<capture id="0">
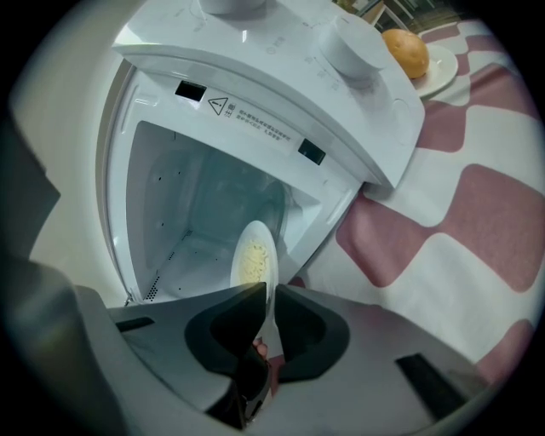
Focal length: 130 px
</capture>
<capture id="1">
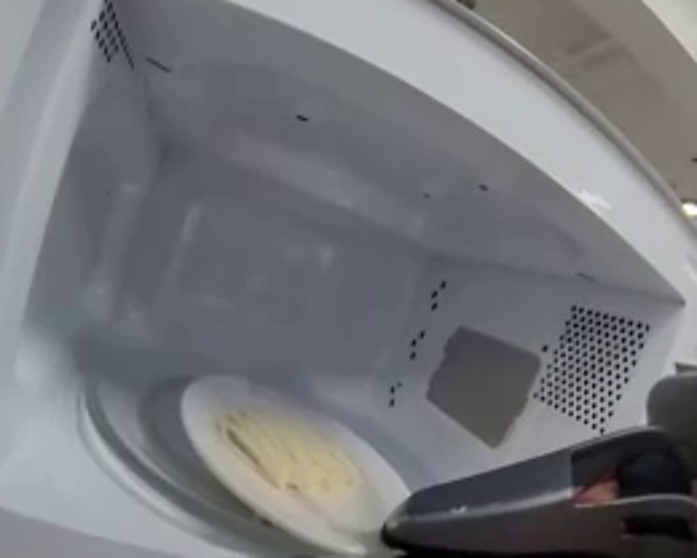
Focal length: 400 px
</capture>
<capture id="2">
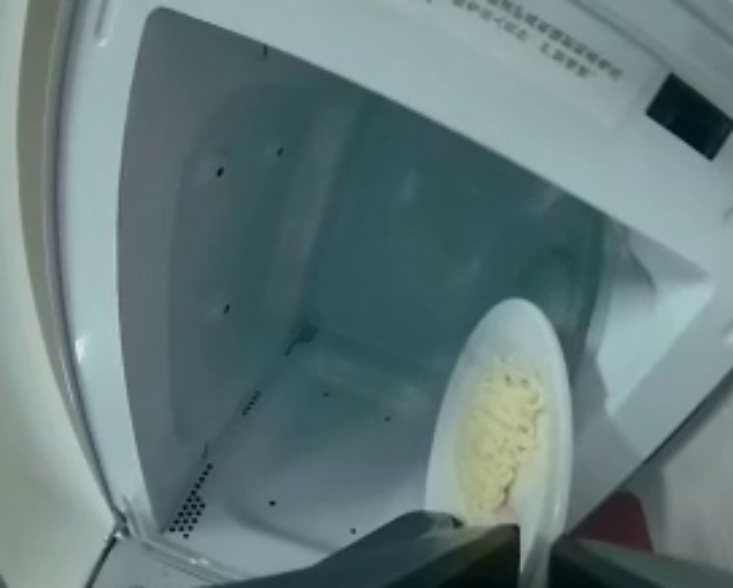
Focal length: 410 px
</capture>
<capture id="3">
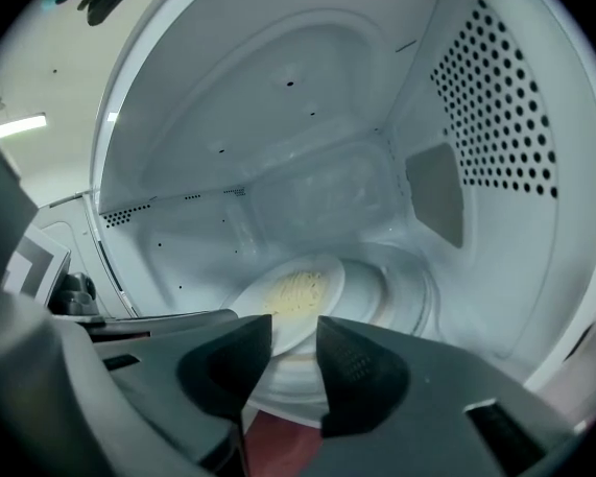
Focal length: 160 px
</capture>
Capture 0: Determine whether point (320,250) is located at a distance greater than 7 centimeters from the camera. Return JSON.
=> {"answer": true}
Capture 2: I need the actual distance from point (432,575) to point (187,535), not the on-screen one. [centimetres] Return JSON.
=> {"answer_cm": 24.7}
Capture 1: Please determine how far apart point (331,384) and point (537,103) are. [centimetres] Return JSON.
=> {"answer_cm": 32.8}
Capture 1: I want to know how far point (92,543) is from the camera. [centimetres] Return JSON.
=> {"answer_cm": 10.5}
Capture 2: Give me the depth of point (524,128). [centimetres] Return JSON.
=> {"answer_cm": 10.4}
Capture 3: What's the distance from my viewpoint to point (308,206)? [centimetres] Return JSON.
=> {"answer_cm": 28.4}
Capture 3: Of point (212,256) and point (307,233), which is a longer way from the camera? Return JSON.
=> {"answer": "point (307,233)"}
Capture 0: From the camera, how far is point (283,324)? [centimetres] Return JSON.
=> {"answer_cm": 8.5}
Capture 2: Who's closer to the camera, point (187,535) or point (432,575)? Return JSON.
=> {"answer": "point (432,575)"}
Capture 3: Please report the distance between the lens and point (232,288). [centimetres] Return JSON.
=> {"answer_cm": 25.1}
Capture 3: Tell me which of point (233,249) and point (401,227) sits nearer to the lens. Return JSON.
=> {"answer": "point (401,227)"}
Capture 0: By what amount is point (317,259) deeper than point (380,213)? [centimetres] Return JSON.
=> {"answer_cm": 5.2}
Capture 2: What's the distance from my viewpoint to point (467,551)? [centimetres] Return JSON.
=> {"answer_cm": 8.2}
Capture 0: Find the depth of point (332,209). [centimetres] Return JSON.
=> {"answer_cm": 12.7}
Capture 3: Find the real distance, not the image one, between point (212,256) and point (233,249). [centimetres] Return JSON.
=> {"answer_cm": 4.7}
